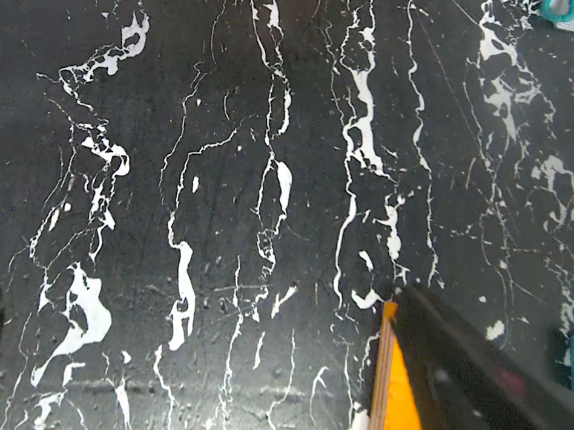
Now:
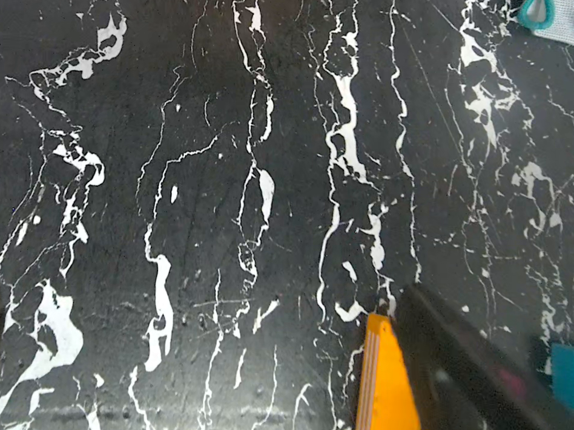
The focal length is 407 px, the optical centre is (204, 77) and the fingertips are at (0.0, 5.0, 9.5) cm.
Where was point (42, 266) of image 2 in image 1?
[72, 250]
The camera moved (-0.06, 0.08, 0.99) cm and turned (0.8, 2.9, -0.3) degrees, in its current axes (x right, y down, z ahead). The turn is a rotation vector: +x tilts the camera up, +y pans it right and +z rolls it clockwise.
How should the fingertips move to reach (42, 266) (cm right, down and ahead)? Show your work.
In image 1: (72, 250)
Lens distortion: small
Without the rotation = (72, 250) rotated by (-0.8, -2.9, 0.3) degrees = (47, 259)
Shift in y = 259 − 266 = -7 px, too small to triangulate
Depth by eye ≈ 21.0 cm
Right of the camera ≈ -8.3 cm
Down from the camera ≈ 9.2 cm
Offset = (right, down, depth) − fingertips = (-8.3, 9.2, 21.0) − (0.0, 5.0, 9.5) = (-8.3, 4.2, 11.5) cm
Between the fingers? no
